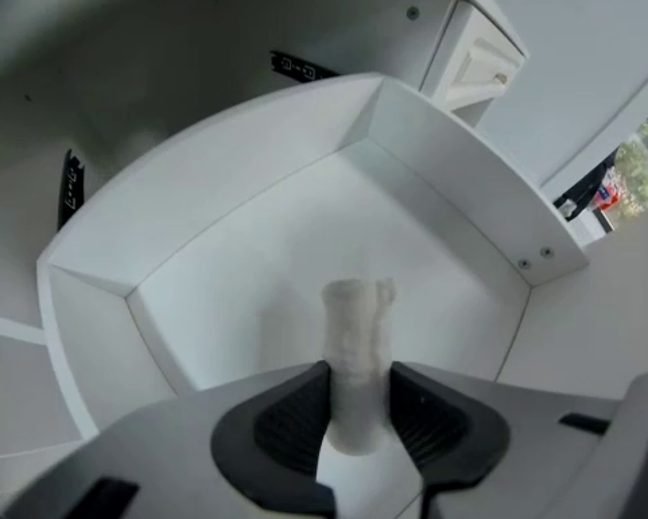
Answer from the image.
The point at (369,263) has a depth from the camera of 17 centimetres.
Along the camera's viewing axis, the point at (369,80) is 17 centimetres out.
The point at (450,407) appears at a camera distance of 6 centimetres.
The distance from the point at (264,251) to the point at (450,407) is 16 centimetres.
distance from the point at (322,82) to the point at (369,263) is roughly 17 centimetres
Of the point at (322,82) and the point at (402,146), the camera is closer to the point at (322,82).
